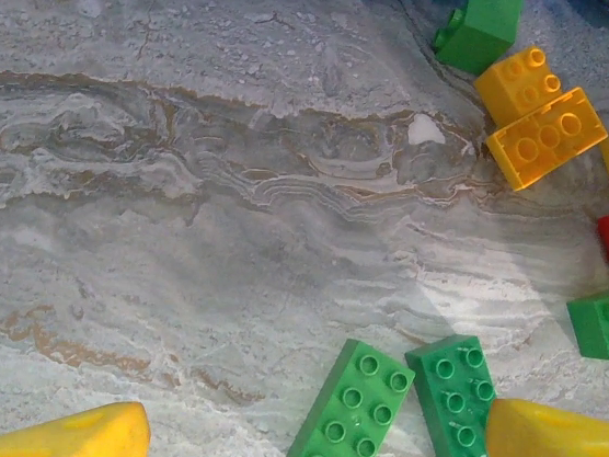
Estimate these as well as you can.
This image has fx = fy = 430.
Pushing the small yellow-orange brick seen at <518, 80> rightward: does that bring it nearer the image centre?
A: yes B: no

B

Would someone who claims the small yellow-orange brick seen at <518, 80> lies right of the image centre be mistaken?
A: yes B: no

B

